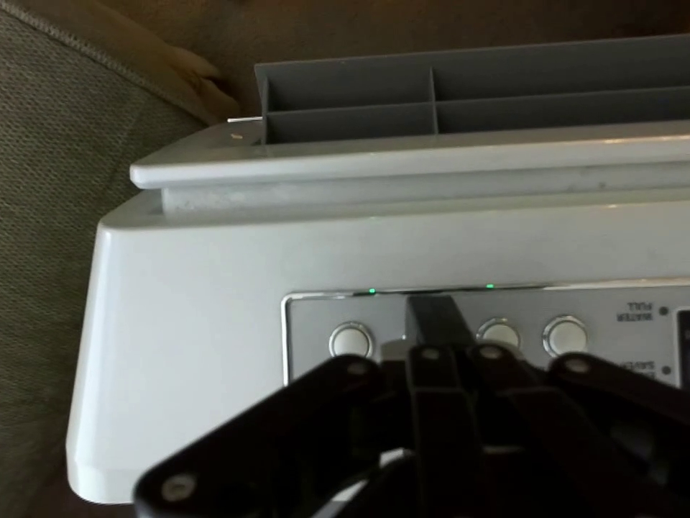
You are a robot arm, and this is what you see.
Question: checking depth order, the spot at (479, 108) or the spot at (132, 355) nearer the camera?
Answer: The spot at (132, 355) is closer to the camera.

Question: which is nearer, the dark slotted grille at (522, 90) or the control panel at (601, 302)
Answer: That's the control panel.

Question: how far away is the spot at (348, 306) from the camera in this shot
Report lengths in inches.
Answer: That's 7.4 inches.

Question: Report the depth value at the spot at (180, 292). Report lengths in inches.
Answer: Estimated at 7.7 inches.

